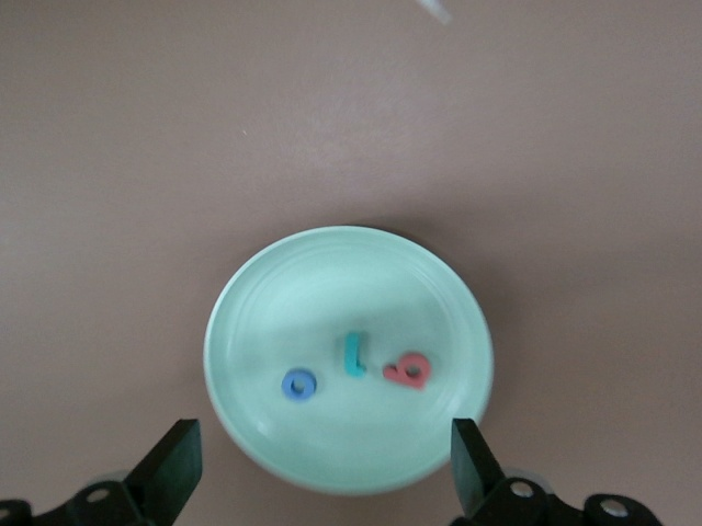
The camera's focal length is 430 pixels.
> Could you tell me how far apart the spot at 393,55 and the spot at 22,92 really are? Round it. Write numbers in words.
twenty-five centimetres
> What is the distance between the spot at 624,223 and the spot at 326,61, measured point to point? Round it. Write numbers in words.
twenty-three centimetres
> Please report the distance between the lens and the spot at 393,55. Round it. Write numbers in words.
twenty-seven centimetres
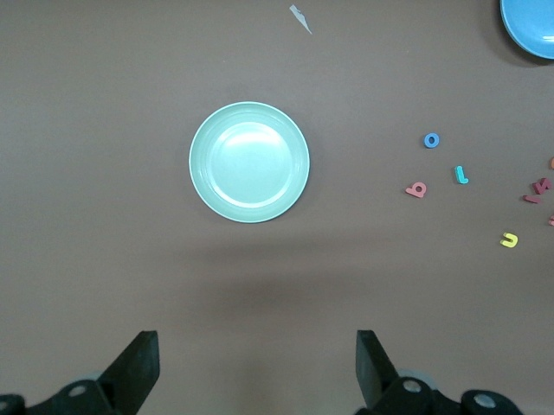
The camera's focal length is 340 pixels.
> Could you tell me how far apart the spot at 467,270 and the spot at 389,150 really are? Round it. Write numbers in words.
twenty-six centimetres
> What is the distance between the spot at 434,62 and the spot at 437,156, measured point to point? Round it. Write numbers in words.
fifteen centimetres
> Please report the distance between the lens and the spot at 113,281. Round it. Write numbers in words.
sixty centimetres
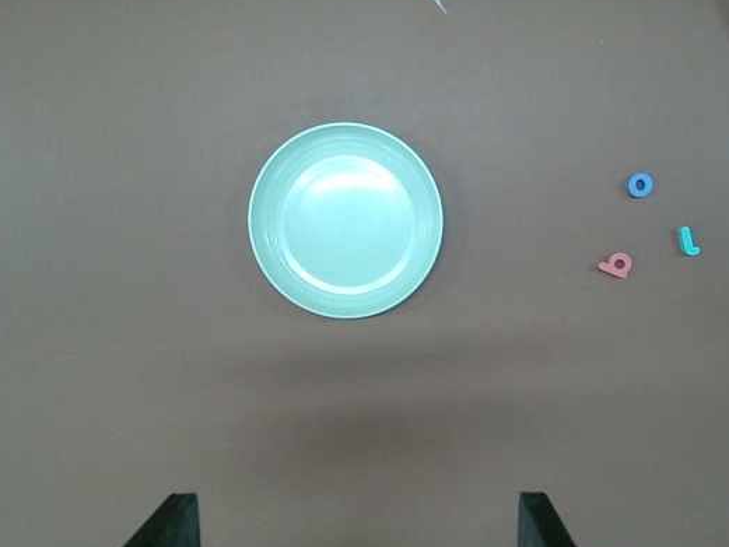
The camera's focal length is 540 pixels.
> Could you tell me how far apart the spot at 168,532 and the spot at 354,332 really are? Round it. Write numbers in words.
forty-six centimetres
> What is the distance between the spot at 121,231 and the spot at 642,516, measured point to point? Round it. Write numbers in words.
sixty-six centimetres
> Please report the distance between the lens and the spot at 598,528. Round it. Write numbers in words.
fifty-nine centimetres
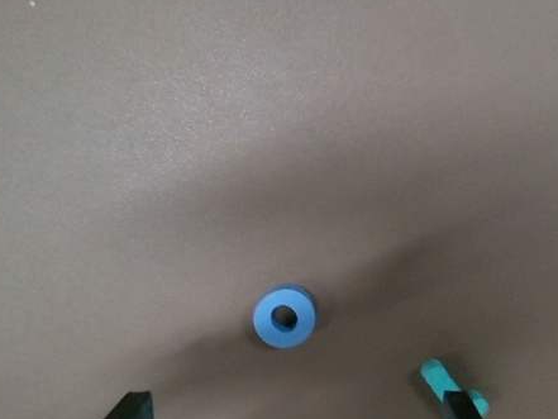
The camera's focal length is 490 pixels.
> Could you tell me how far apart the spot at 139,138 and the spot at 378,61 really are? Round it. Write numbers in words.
ten centimetres
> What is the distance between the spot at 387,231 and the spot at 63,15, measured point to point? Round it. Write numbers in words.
fifteen centimetres
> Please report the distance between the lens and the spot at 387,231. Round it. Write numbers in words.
twenty centimetres
